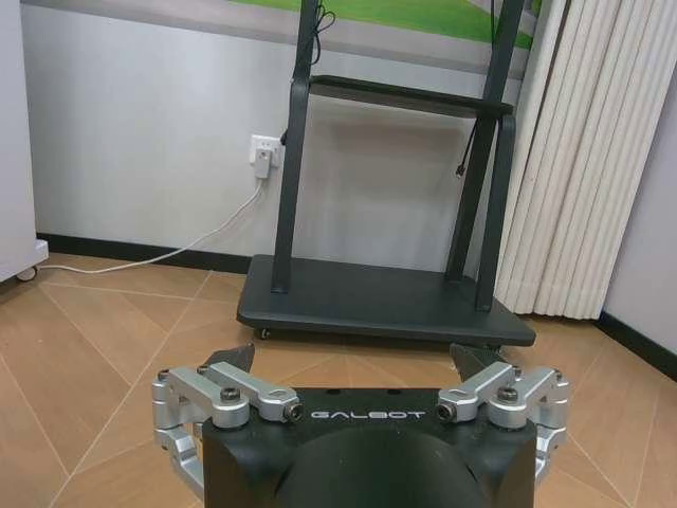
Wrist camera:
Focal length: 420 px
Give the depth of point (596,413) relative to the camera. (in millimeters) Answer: 852mm
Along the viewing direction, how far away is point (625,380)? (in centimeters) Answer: 100.6cm
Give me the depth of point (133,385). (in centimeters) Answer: 73.7cm
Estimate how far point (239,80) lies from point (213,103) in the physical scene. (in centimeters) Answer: 10.0cm
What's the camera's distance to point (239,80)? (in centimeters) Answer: 118.0cm
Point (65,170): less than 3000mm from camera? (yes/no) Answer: yes
